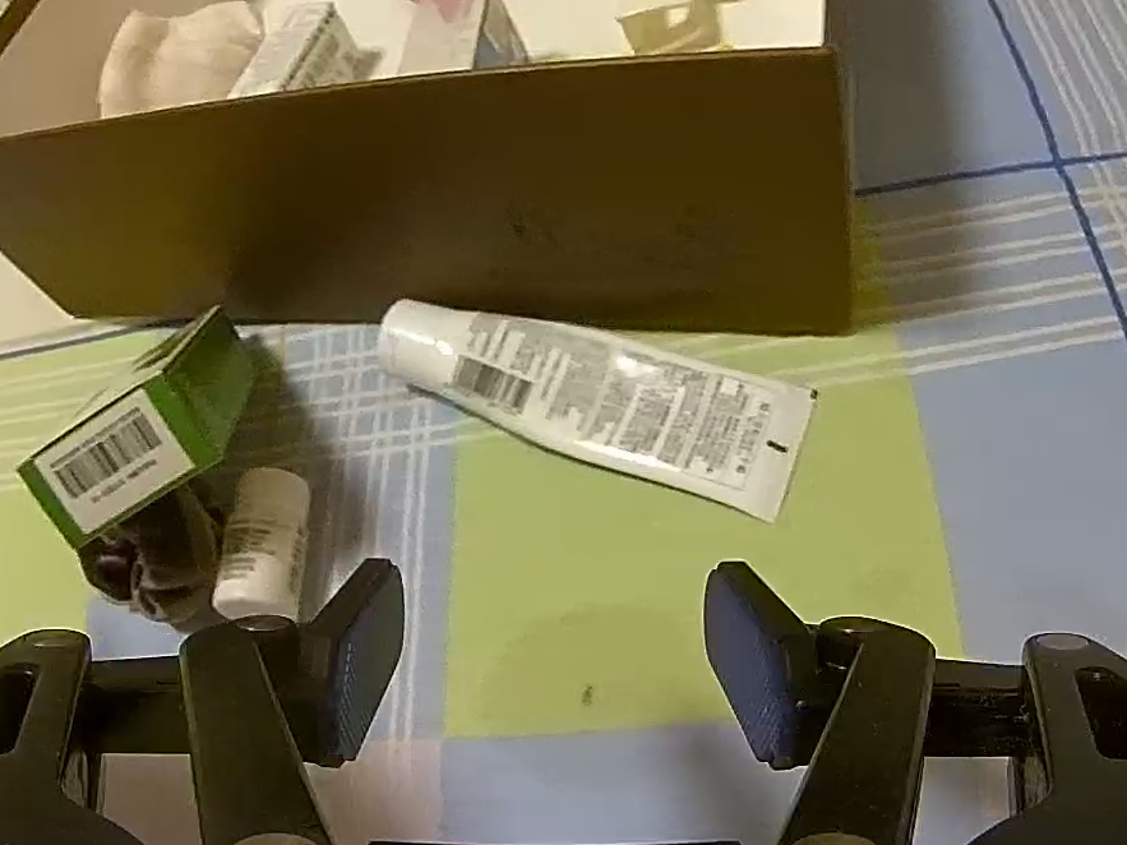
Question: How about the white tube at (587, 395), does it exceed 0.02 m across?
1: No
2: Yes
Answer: 2

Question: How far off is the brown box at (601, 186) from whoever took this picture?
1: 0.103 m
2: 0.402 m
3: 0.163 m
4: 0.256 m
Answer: 4

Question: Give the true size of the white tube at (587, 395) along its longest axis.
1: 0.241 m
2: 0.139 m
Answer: 2

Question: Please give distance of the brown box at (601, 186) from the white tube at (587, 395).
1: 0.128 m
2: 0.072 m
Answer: 2

